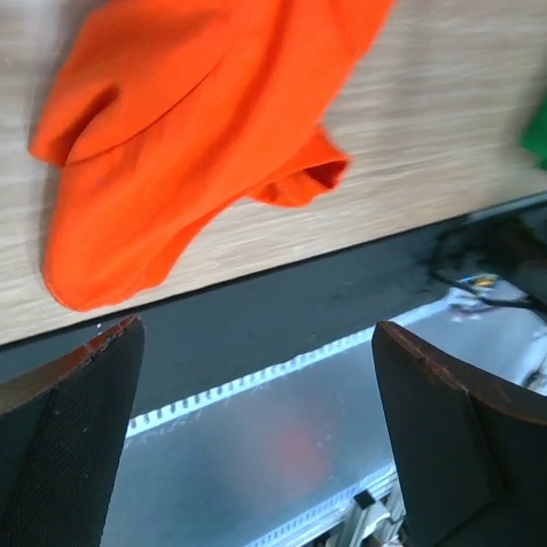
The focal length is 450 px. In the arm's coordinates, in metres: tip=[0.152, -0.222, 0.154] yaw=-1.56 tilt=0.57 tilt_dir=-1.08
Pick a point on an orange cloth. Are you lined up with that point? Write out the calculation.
Orange cloth: at (187, 104)
Going straight down, the gripper lands at: (151, 196)
Gap right in the picture: about 0.019 m
Gap up in the picture: about 0.046 m
Picture right, in the arm's axes = (cos(yaw), sin(yaw)) = (cos(-1.56), sin(-1.56)) = (0.011, -1.000)
Picture up, in the arm's axes = (-sin(yaw), cos(yaw)) = (1.000, 0.011)
Move = gap right * picture right + gap up * picture up = 0.019 * (0.011, -1.000) + 0.046 * (1.000, 0.011) = (0.046, -0.018) m
Goal = tip + move = (0.152, -0.222) + (0.046, -0.018) = (0.198, -0.240) m
Length of the move = sqrt(0.046^2 + (-0.018)^2) = 0.049 m
Lined up (within 0.02 m)? 0.049 >= 0.02, so no
